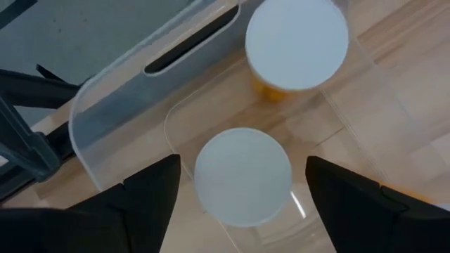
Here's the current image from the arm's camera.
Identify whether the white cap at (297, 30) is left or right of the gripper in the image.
right
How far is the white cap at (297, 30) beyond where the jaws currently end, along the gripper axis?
0.009 meters
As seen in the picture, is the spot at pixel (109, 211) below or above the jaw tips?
below
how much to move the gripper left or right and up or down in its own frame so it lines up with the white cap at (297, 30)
right 0.020 meters and up 0.062 meters
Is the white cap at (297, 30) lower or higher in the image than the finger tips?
higher
